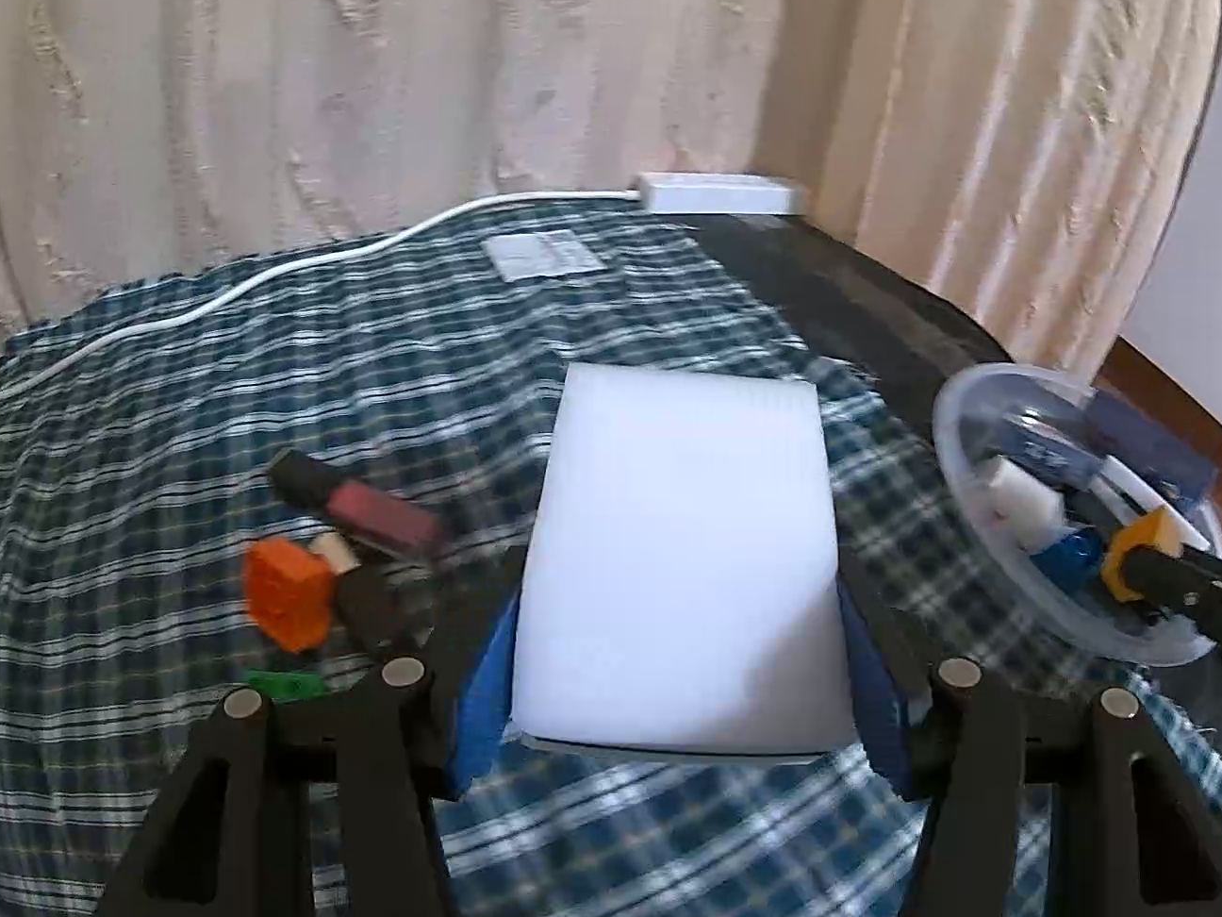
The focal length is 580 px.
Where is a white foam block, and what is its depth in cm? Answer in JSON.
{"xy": [677, 613], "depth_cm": 9.6}
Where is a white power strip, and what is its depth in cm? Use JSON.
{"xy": [667, 192], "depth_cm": 51.7}
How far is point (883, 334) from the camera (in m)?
0.407
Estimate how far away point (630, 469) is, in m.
0.116
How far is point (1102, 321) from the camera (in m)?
1.127
